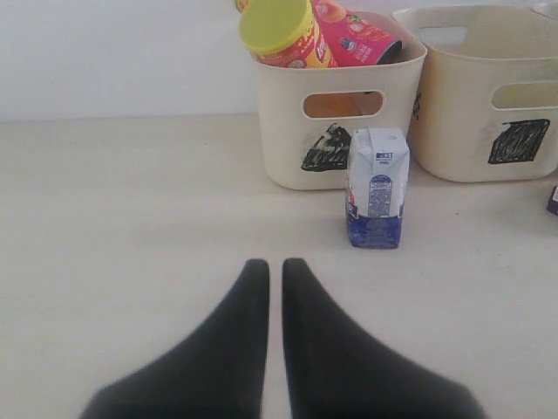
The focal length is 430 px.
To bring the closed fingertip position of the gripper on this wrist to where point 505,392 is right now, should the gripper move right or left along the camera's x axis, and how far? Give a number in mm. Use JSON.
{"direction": "right", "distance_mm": 145}

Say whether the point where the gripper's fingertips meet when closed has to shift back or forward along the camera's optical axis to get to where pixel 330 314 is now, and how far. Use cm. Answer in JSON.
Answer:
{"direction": "back", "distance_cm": 3.5}

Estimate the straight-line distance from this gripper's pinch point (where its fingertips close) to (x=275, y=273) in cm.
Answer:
1.2

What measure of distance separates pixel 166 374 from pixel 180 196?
44.3 centimetres

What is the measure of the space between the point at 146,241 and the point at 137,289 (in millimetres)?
66

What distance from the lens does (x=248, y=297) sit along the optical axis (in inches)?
3.60

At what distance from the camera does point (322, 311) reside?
0.283 feet

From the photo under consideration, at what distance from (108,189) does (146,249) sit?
13.4 centimetres

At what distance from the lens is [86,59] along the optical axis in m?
0.641

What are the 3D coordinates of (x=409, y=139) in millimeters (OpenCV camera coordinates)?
(164, -63, 535)

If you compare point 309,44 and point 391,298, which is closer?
point 391,298

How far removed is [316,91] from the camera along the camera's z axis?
0.406 metres

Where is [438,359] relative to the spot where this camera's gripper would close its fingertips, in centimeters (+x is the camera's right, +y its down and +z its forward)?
(11.0, 8.6, 18.3)

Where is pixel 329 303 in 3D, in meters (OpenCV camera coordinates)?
(0.011, 0.024, 0.090)

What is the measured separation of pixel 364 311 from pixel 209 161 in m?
0.300

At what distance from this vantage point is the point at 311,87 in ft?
1.326

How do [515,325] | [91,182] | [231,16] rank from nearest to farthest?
[515,325] < [91,182] < [231,16]

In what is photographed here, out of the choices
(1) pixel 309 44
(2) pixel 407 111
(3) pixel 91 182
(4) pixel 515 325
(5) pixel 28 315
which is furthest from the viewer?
(3) pixel 91 182

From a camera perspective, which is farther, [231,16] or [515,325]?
[231,16]

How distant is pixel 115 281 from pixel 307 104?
0.256 m

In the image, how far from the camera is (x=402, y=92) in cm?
41.7

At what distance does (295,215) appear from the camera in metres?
0.453

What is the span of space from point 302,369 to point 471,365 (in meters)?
0.278

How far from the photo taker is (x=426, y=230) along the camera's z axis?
1.382 ft

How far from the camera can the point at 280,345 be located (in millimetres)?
320

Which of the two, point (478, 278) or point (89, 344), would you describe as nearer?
point (89, 344)

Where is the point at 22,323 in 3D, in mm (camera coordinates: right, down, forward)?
(-203, 106, 346)
